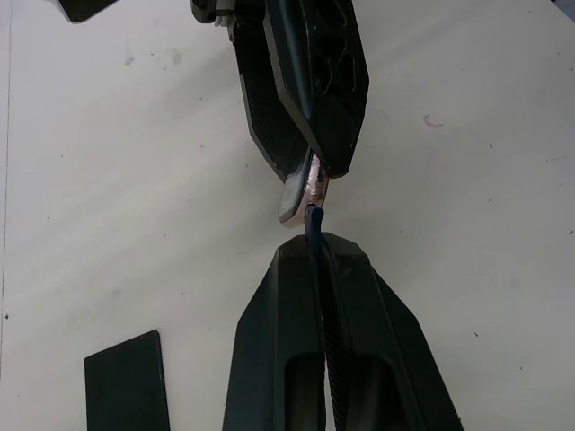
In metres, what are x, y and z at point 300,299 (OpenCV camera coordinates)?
(0.003, 0.016, 0.067)

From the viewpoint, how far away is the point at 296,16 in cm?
9.0

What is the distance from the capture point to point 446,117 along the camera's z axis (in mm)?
206

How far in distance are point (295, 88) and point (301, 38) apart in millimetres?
12

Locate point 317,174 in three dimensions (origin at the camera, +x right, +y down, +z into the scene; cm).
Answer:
(1.0, -1.3, 11.3)

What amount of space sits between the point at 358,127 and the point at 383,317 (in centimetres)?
5.9

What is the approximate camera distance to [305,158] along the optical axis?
0.403 feet

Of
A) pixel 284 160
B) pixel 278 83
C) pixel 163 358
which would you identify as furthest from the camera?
pixel 163 358

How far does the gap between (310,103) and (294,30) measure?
0.02 meters

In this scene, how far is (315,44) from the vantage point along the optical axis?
0.09 metres

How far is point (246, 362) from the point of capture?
0.06 meters

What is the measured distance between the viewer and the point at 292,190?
12.3 centimetres

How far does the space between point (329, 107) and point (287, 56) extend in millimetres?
18

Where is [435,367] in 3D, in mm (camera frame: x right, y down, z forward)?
(26, 26, 60)

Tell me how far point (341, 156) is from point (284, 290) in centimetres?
4.9

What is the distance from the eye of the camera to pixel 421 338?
0.209ft

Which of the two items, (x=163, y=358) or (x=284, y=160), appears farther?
(x=163, y=358)

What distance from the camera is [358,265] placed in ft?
0.24

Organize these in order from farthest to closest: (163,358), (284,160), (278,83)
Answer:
(163,358) → (284,160) → (278,83)

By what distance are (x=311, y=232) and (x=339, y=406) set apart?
0.132ft

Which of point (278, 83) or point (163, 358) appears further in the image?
point (163, 358)

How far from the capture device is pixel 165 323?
23.4 centimetres
